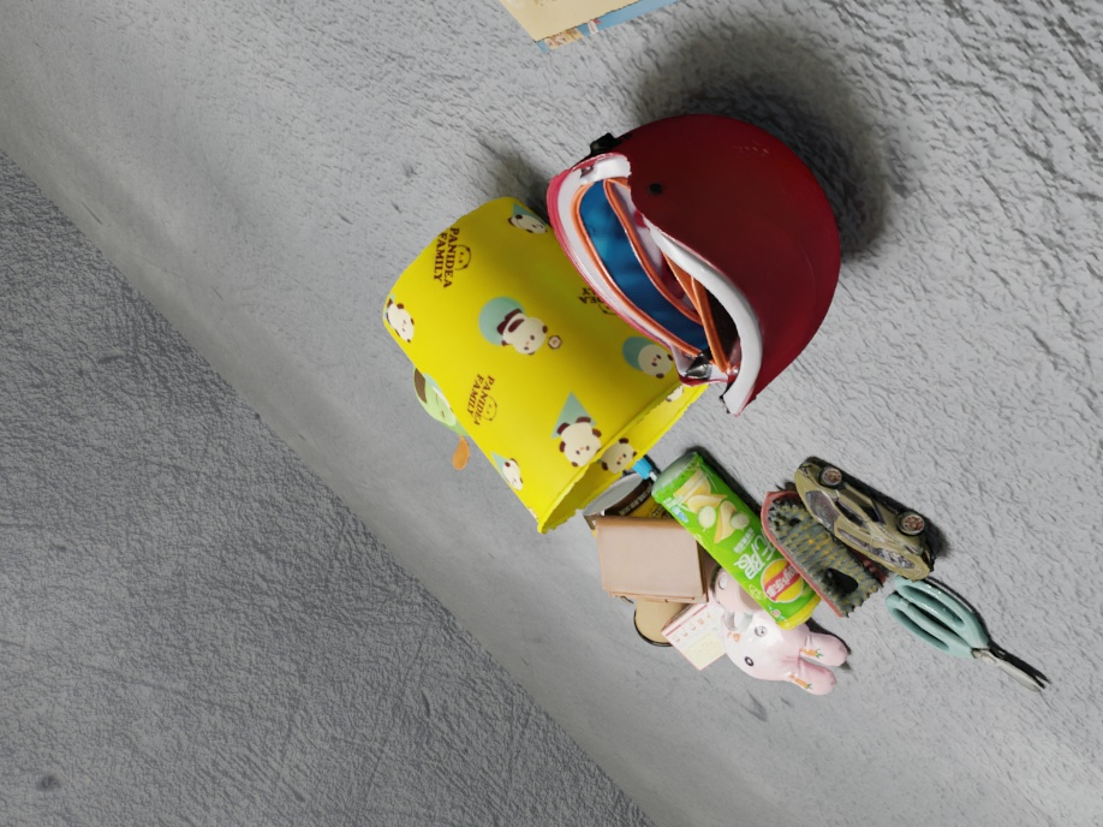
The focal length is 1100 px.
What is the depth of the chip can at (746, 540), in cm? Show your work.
Edge pixels: (667, 466), (811, 612)
Actual size across the line of sight ≈ 22.8 cm
Apparent size = √((811 − 667)² + (612 − 466)²) = 205 px
Distance from the camera = focal length × actual size / apparent size = 1100 × 22.8 / 205 = 122.3 cm
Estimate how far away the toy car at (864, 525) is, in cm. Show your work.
Edge pixels: (793, 478), (934, 560)
Actual size across the line of sight ≈ 15.3 cm
Apparent size = √((934 − 793)² + (560 − 478)²) = 163 px
Distance from the camera = focal length × actual size / apparent size = 1100 × 15.3 / 163 = 103.3 cm
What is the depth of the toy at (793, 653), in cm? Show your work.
Edge pixels: (721, 625), (846, 663)
Actual size across the line of sight ≈ 16.1 cm
Apparent size = √((846 − 721)² + (663 − 625)²) = 131 px
Distance from the camera = focal length × actual size / apparent size = 1100 × 16.1 / 131 = 135.2 cm
